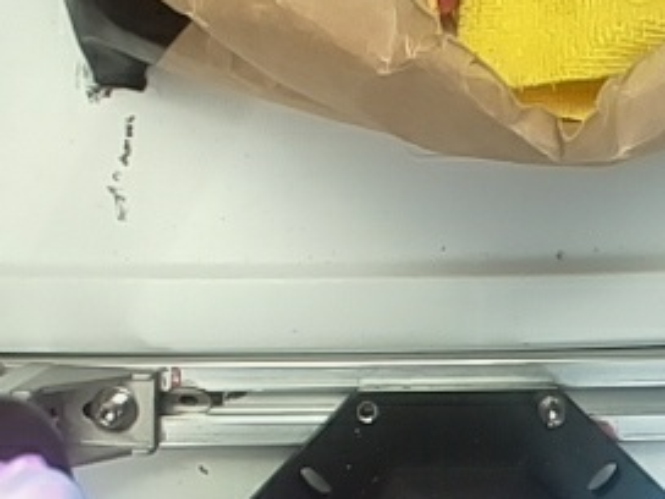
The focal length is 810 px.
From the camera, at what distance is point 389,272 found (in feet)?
0.905

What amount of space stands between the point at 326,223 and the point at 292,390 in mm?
57

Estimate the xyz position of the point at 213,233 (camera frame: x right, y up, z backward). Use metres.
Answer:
(-0.041, 0.005, -0.278)

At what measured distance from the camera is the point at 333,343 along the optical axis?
27.8 cm

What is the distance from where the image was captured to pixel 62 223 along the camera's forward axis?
0.280 meters

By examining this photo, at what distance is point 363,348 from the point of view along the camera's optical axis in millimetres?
277

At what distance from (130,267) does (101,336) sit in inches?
1.00

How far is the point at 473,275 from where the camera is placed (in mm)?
275

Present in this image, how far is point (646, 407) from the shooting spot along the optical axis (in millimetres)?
276

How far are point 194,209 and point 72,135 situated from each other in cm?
5.0

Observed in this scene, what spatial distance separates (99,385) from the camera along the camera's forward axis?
27.7 centimetres

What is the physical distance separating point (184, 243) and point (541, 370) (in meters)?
0.128

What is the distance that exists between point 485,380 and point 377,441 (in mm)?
48

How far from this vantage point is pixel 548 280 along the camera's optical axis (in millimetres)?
274

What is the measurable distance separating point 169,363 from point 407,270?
87 millimetres

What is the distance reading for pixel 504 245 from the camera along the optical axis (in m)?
0.274

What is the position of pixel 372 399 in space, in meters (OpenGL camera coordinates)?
(0.013, -0.047, -0.257)

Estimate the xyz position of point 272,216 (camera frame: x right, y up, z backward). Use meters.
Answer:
(-0.020, 0.011, -0.277)
